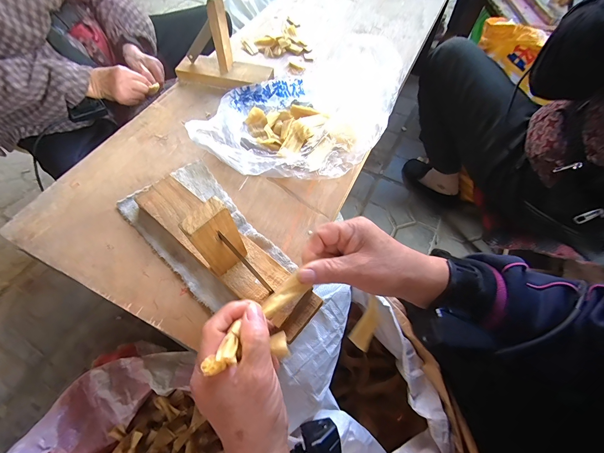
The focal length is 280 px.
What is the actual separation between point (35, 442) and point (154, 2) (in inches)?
79.28

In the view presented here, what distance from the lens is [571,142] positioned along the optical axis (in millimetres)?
468

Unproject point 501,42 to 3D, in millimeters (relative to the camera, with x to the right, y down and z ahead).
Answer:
(447, -413, 635)

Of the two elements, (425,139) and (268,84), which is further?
(425,139)

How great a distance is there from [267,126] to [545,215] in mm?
513

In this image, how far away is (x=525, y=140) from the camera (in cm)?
55.4

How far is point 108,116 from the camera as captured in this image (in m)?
0.638

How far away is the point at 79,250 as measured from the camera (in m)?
0.364

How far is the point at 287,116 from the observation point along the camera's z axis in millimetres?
456

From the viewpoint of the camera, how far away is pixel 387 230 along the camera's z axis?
0.926 m

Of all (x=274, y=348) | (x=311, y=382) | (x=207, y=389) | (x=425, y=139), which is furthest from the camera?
(x=425, y=139)

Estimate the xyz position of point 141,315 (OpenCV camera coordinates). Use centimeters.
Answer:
(-18.3, 10.1, 32.3)

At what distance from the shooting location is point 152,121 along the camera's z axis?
48.9 cm

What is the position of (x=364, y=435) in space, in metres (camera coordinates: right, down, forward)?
(0.093, 0.308, 0.418)

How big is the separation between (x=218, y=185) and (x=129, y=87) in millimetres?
352

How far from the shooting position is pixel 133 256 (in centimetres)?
36.0

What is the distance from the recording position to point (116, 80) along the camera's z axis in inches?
22.02

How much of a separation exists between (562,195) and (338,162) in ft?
1.343

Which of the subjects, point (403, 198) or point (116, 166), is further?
point (403, 198)

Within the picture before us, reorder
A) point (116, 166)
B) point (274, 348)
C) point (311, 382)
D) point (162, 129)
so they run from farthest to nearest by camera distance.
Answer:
1. point (162, 129)
2. point (116, 166)
3. point (311, 382)
4. point (274, 348)

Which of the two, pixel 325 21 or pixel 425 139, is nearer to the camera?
pixel 325 21

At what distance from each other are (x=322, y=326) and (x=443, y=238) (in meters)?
0.658

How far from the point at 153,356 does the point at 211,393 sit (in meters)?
0.321
